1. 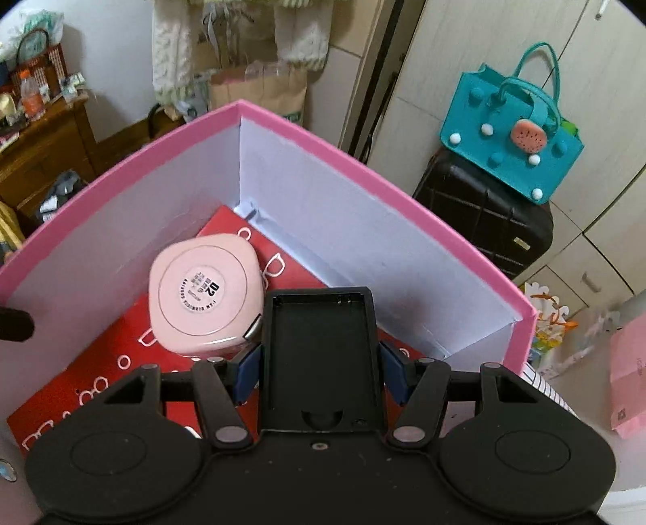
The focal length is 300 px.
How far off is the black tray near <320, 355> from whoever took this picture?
0.132 metres
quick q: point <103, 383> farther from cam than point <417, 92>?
nope
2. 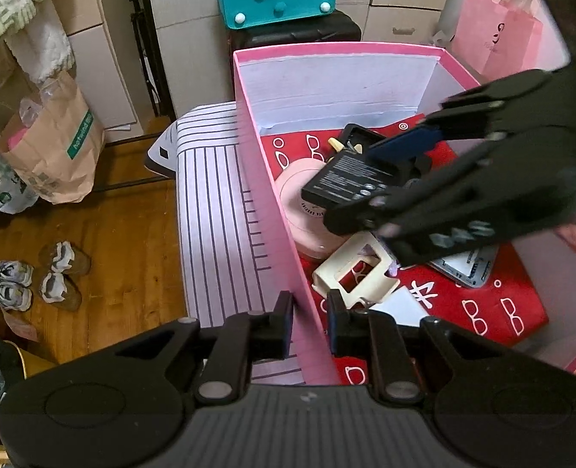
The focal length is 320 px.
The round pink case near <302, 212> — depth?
0.235 metres
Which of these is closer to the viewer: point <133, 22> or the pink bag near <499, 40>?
the pink bag near <499, 40>
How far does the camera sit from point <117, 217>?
1.028 metres
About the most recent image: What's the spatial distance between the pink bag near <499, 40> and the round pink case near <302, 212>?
0.968 metres
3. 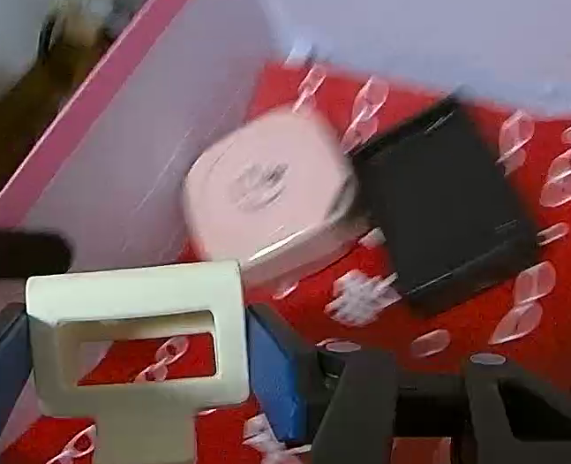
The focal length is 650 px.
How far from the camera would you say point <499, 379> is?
0.092 metres
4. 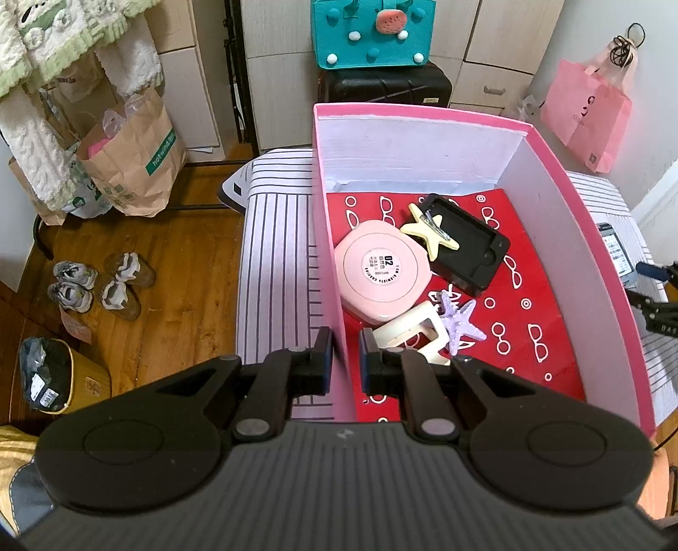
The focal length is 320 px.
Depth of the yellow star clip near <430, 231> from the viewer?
0.254 metres
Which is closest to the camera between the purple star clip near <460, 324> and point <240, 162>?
the purple star clip near <460, 324>
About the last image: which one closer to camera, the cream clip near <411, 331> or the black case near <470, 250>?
the cream clip
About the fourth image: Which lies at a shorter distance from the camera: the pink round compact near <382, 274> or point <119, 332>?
the pink round compact near <382, 274>
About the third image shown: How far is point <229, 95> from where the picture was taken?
0.324 metres
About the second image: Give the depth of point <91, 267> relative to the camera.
0.940 metres
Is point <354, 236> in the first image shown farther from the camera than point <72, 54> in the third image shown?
nope
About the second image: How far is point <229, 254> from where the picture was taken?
0.256 metres
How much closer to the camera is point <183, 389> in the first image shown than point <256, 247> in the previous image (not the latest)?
0.189 metres
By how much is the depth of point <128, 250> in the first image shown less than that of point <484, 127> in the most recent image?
0.087 metres
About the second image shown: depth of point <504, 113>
0.125 metres
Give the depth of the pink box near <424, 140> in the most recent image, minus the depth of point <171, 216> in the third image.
-0.050 metres
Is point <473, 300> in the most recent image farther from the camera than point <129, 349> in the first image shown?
yep
